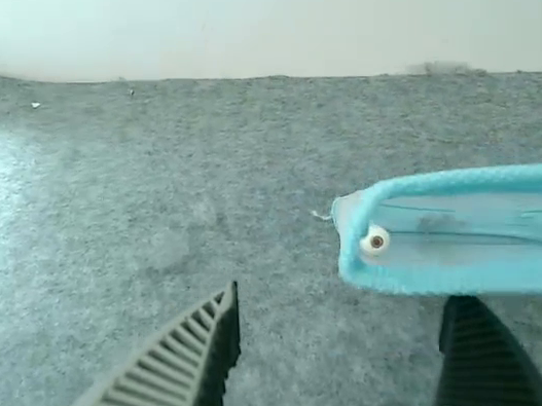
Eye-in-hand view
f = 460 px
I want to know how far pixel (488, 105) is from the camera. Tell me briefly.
The camera is separated from pixel (488, 105) by 39.1 centimeters.
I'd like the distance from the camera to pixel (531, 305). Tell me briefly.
The depth at pixel (531, 305) is 25.9 centimeters.
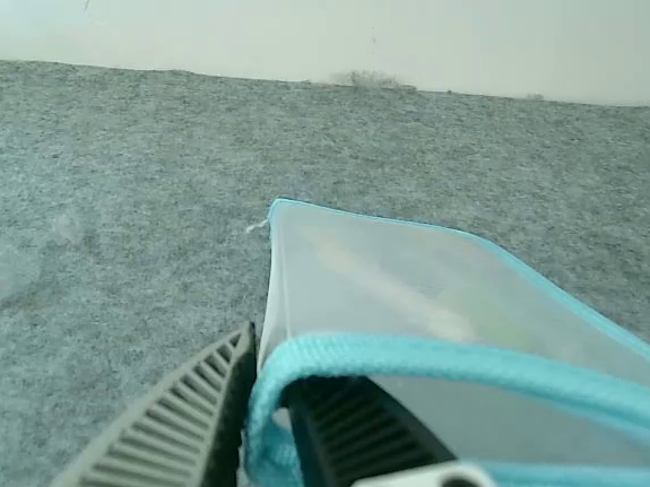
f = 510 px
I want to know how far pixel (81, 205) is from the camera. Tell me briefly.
The camera is separated from pixel (81, 205) by 29.8 centimeters.
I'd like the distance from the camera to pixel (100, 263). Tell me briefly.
The depth at pixel (100, 263) is 26.8 centimeters.
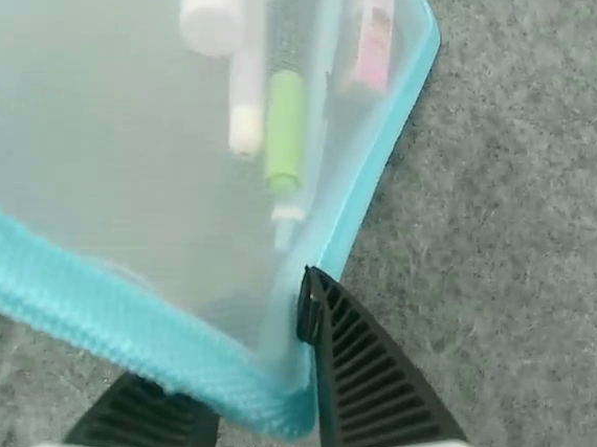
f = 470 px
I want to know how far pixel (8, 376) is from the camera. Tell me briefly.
The camera is separated from pixel (8, 376) by 17.1 centimeters.
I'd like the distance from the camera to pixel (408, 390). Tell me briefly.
The depth at pixel (408, 390) is 9.3 centimeters.
